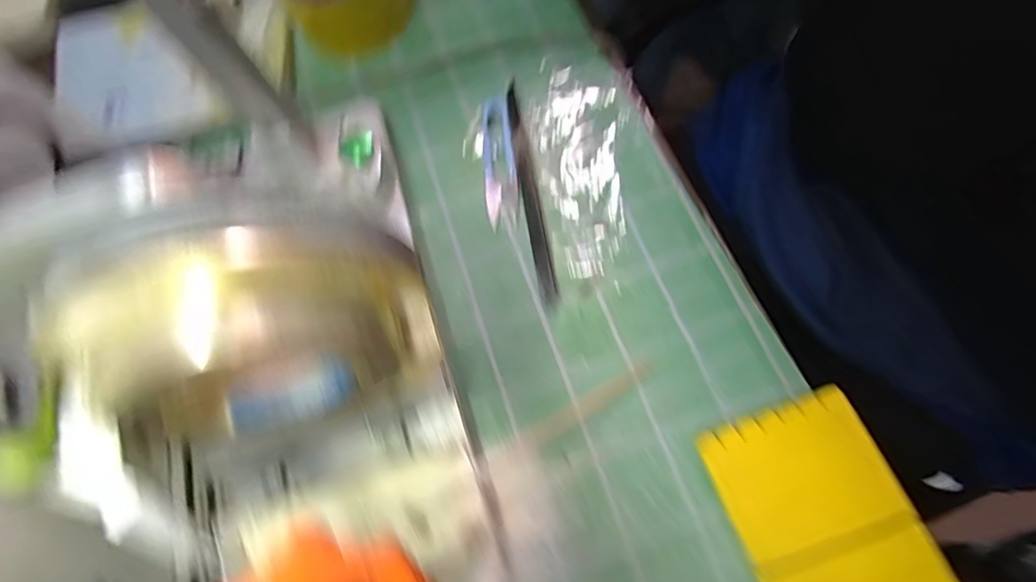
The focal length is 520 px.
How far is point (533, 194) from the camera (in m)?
0.362
